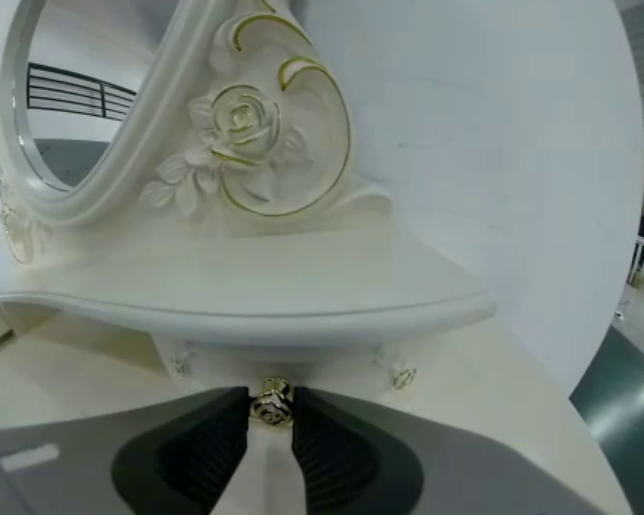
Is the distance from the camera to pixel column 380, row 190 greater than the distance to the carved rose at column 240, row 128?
yes
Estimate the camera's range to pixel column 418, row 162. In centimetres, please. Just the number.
19.6
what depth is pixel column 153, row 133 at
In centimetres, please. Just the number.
16.4
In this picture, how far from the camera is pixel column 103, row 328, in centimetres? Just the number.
19.8
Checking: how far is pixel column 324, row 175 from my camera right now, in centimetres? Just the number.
18.8
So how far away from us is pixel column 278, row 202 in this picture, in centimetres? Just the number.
19.4
